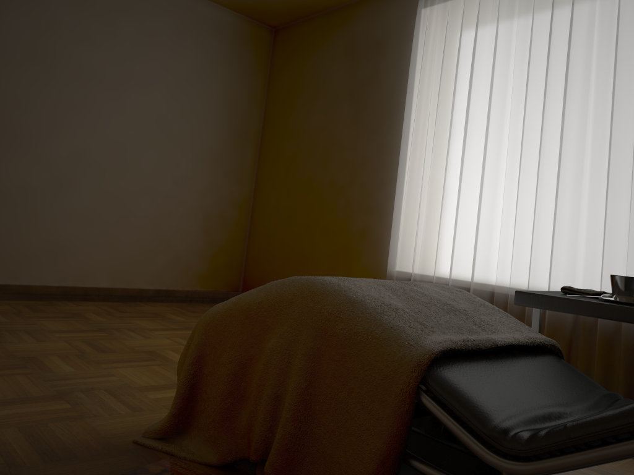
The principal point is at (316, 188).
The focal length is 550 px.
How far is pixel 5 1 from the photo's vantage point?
11.6ft

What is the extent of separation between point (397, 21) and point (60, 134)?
2.46 m

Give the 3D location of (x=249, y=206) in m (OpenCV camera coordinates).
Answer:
(-0.60, 0.16, 4.80)

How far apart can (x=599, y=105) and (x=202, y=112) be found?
296 cm

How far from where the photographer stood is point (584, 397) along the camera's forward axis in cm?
116

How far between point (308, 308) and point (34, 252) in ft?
10.0

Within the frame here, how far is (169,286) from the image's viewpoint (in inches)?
169

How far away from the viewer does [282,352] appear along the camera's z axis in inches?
48.9

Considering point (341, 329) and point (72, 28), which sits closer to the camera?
point (341, 329)

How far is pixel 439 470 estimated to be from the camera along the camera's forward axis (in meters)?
0.96

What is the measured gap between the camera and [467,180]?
123 inches

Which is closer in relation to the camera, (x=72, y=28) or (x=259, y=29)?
(x=72, y=28)

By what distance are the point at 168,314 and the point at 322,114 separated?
6.16ft

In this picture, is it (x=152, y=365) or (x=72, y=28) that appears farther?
(x=72, y=28)

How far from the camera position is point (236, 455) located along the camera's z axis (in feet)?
4.43

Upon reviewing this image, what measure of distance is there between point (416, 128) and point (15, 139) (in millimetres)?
2598

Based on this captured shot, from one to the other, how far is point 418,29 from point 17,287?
3.12 metres

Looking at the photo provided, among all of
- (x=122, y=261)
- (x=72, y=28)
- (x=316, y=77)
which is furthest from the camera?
(x=316, y=77)

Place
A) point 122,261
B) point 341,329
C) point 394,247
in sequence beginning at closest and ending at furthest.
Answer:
point 341,329 < point 394,247 < point 122,261

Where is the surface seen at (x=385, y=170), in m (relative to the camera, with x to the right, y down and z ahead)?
(0.47, -0.12, 3.72)

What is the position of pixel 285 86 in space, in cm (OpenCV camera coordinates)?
(-28, -88, 472)

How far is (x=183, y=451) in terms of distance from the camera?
1.43m

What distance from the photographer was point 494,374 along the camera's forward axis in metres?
1.11
